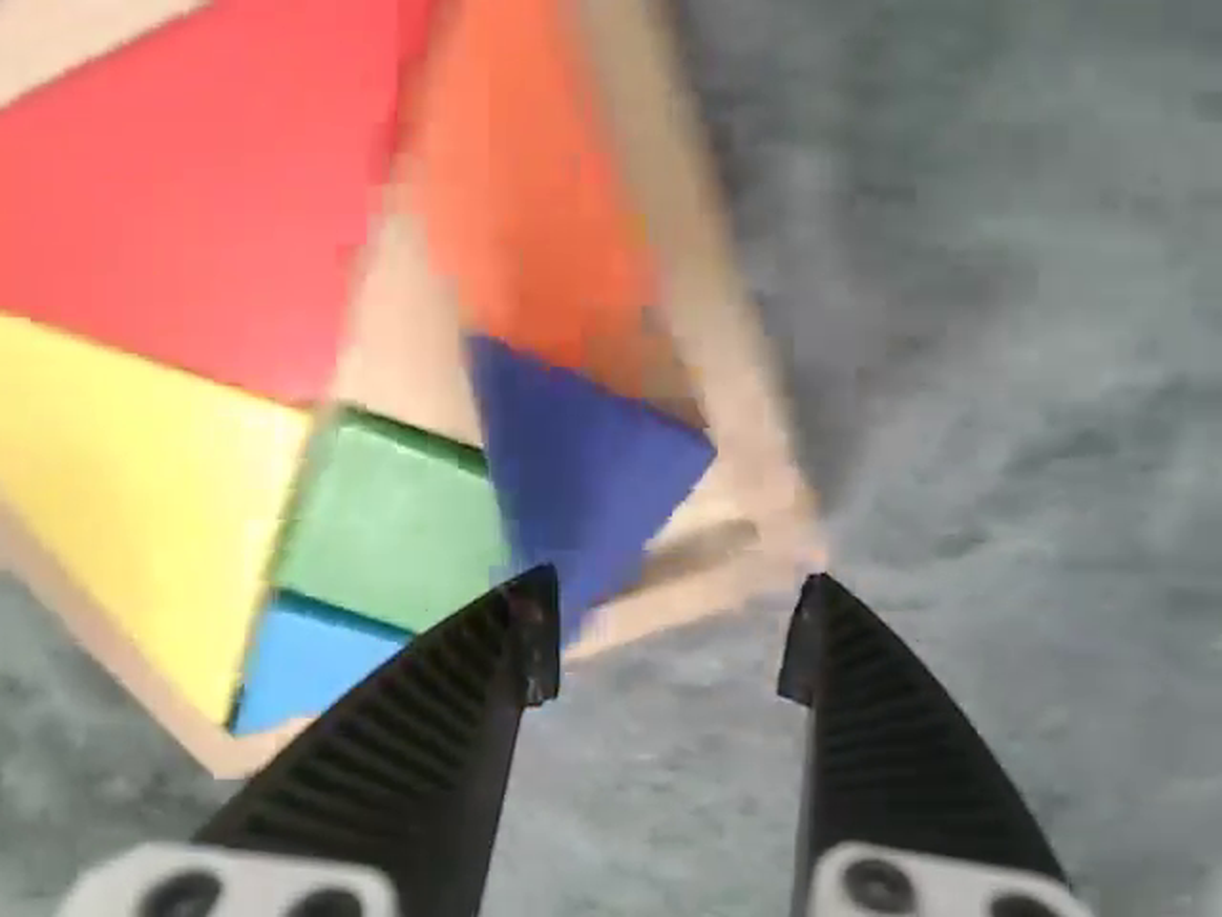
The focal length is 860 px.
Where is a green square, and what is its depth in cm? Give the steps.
Location: (392, 539)
Edges: (295, 490), (504, 560)
Size in the image = √((504 − 295)² + (560 − 490)²) = 220 px
Physical size ≈ 3.6 cm
Depth = focal length × physical size / size in the image = 860 × 3.6 / 220 = 14.1 cm
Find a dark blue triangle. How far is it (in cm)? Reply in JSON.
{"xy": [592, 469], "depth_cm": 13.7}
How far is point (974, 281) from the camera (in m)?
0.128
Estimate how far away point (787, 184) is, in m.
0.121
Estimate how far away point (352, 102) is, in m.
0.109
